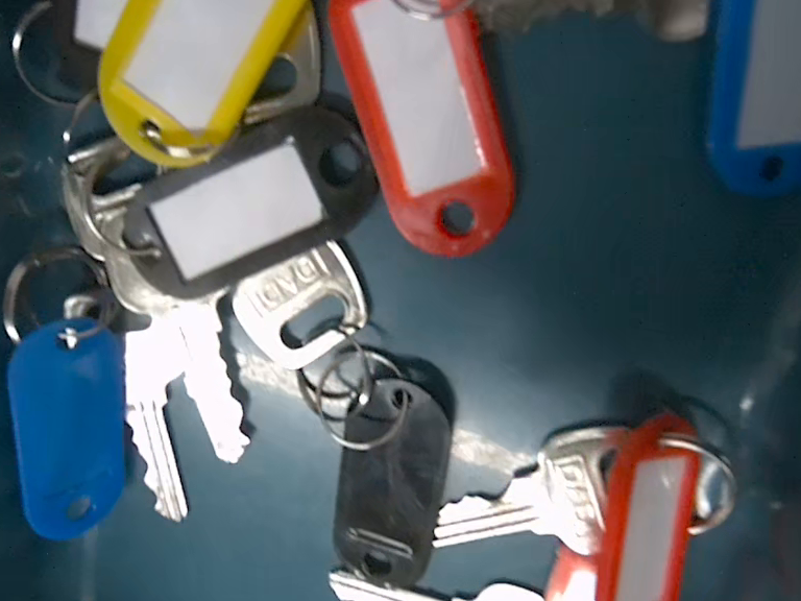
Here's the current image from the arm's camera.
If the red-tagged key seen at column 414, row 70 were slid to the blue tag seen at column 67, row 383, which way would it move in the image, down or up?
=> down
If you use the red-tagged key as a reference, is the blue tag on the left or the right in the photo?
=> left
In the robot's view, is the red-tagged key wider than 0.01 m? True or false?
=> true
